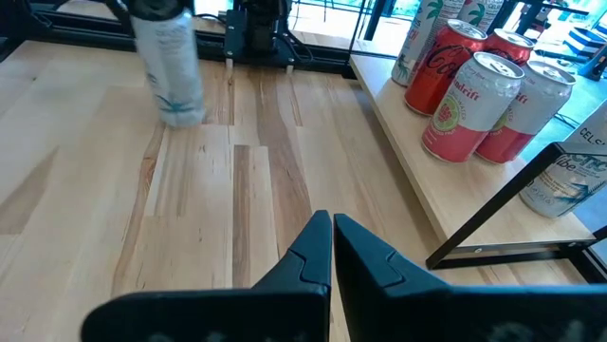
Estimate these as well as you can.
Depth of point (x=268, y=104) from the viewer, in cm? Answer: Roughly 48.4cm
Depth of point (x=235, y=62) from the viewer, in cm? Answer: Roughly 53.3cm
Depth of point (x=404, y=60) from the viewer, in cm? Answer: Roughly 49.1cm
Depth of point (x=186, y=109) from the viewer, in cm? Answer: Roughly 38.6cm
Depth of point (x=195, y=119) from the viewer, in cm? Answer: Roughly 40.7cm
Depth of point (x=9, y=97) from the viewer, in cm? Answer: Roughly 38.0cm
